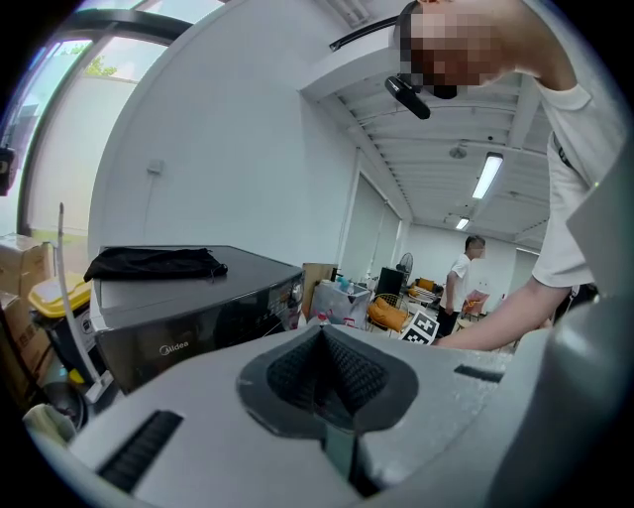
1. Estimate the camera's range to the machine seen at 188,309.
approximately 17.8 centimetres
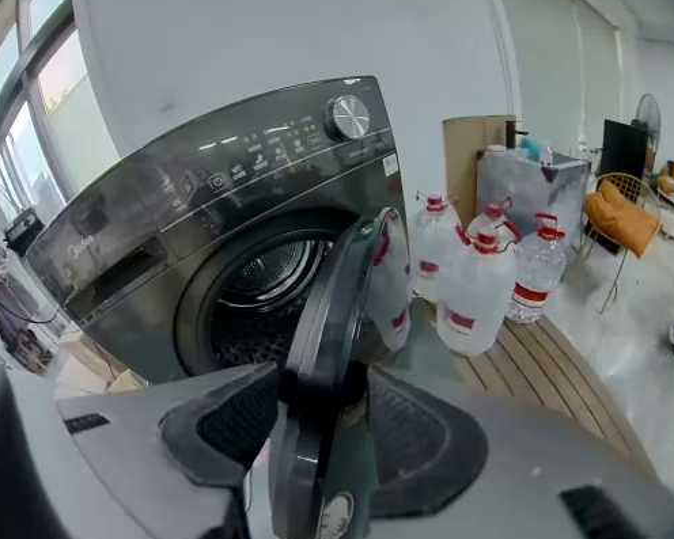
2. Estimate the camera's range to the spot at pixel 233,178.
approximately 20.7 centimetres
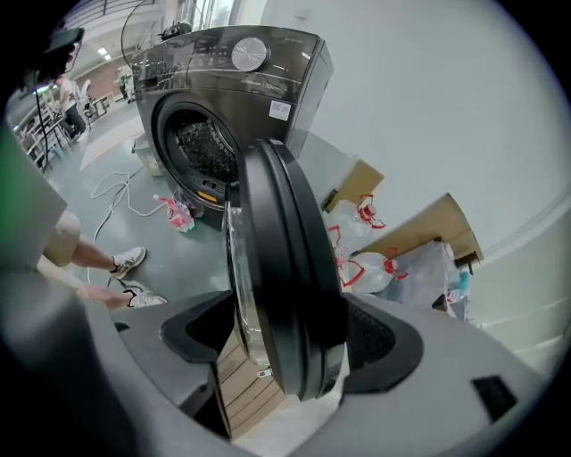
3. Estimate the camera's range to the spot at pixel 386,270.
approximately 62.6 centimetres
